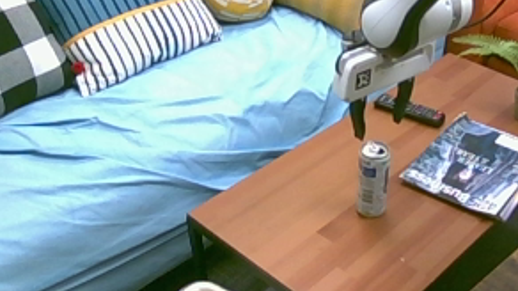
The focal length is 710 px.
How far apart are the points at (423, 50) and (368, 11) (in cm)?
25.1
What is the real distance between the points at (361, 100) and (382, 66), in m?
0.065
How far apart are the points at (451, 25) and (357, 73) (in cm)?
17.7
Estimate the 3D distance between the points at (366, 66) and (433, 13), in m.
0.178
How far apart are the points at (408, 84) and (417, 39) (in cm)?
25.7
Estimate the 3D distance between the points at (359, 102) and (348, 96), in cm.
4.1
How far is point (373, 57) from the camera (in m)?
1.121
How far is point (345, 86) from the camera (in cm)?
111.5
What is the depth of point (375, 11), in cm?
95.9
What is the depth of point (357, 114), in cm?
119.0
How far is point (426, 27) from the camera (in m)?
0.970
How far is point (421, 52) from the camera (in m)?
1.195
